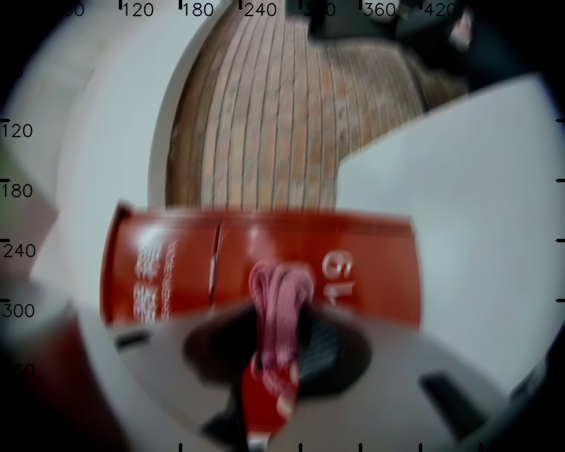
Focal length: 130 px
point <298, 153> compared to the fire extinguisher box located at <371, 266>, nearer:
The fire extinguisher box located at <371, 266>.
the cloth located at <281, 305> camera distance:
8.0 cm.
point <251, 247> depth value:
14.6 cm.
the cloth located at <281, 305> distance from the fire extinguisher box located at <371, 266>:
13.0 cm.
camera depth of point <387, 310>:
12.7 cm.
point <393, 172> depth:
22.1 cm.
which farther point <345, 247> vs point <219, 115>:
Point <219, 115>.
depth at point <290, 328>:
7.4 cm.
